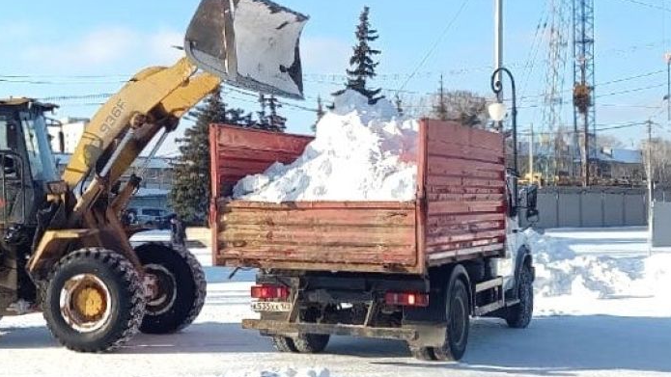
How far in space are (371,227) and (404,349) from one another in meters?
2.53

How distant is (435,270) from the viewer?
35.7 feet

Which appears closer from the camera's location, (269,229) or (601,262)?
(269,229)

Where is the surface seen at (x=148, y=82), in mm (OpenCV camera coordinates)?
(-2310, -1310, 12656)

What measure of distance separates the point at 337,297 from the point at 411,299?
828mm

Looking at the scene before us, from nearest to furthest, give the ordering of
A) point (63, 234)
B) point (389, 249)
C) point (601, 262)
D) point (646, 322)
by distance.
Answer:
1. point (389, 249)
2. point (63, 234)
3. point (646, 322)
4. point (601, 262)

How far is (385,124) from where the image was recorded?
11197mm

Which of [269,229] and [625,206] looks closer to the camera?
[269,229]

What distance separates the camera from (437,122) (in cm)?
1043

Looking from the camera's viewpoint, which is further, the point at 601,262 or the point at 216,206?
the point at 601,262

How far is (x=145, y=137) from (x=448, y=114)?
37.5 meters

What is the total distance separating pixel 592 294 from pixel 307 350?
9336 mm

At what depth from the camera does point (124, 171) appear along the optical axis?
12999mm

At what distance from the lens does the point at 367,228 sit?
10.3 m

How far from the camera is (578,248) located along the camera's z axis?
38.4m

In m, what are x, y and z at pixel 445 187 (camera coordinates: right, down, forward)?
(1.13, -0.01, 10.66)

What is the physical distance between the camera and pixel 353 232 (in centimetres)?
1033

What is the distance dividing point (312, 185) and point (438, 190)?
1.33 m

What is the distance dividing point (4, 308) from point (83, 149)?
2.15 meters

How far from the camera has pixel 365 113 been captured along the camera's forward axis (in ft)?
37.8

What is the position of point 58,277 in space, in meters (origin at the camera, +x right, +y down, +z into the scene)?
(-3.13, 1.00, 11.62)

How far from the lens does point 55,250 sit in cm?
1222

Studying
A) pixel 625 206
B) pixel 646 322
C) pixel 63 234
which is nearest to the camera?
pixel 63 234
